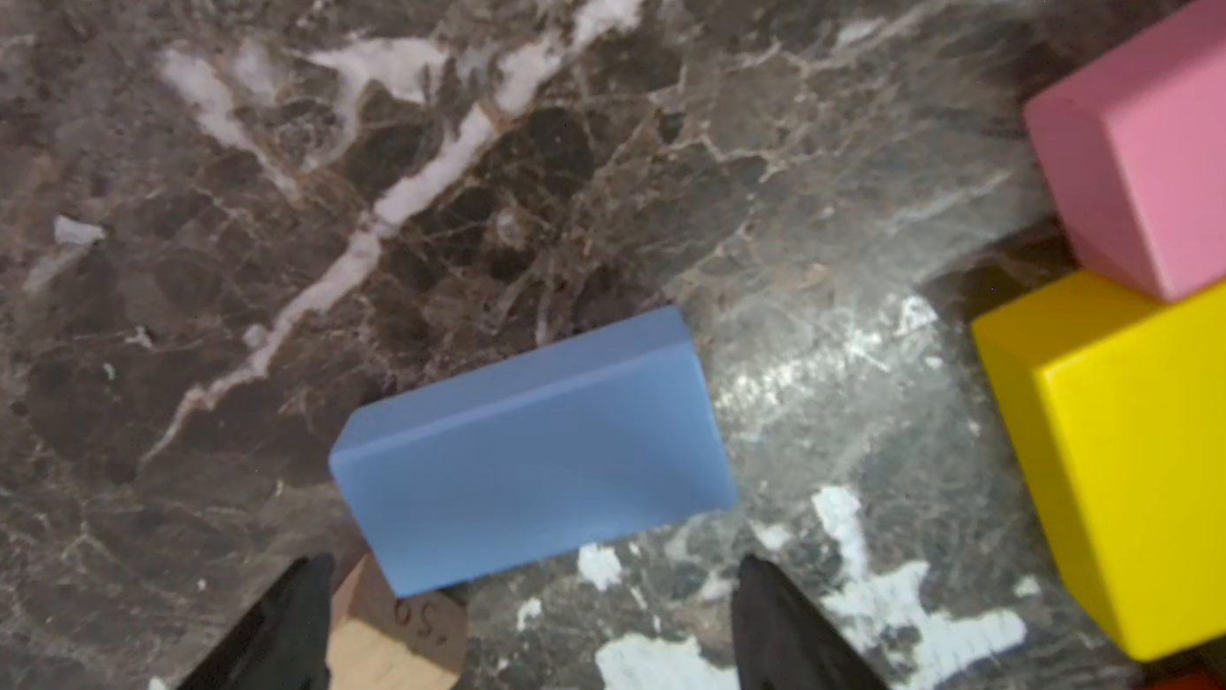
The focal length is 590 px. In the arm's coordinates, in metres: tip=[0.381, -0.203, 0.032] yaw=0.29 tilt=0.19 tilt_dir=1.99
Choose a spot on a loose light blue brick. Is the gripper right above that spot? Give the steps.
Loose light blue brick: at (529, 455)
Where the gripper would land: (532, 573)
Error right in the image ≈ -0.001 m
Error up in the image ≈ 0.022 m
Image right, in the arm's axes = (cos(yaw), sin(yaw)) = (cos(0.29), sin(0.29)) = (0.958, 0.286)
Image up, in the arm's axes = (-sin(yaw), cos(yaw)) = (-0.286, 0.958)
Move = error right · image right + error up · image up = -0.001 · (0.958, 0.286) + 0.022 · (-0.286, 0.958) = (-0.007, 0.021) m
Target = tip + move = (0.381, -0.203) + (-0.007, 0.021) = (0.374, -0.182) m
Distance to move = √((-0.007)² + 0.021²) = 0.022 m
Lined up (within 0.02 m)? 0.022 ≥ 0.02, so no
